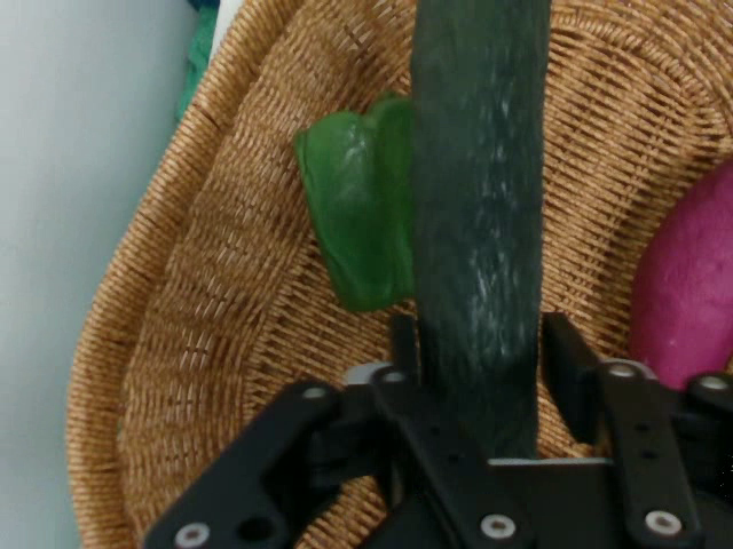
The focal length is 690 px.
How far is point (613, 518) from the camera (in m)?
0.10
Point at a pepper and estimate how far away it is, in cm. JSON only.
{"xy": [356, 217], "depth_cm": 28.0}
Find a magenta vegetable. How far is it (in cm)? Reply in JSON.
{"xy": [683, 293], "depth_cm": 25.6}
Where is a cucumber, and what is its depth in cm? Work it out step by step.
Position in the image: (481, 217)
Opposite edges: (415, 225), (541, 228)
Size in pixels = sqrt((541 - 415)^2 + (228 - 225)^2) = 126 px
Real size ≈ 3.1 cm
Distance from the camera = focal length * real size / size in pixels = 690 * 3.1 / 126 = 17.0 cm
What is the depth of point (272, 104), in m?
0.31
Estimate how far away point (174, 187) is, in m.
0.29
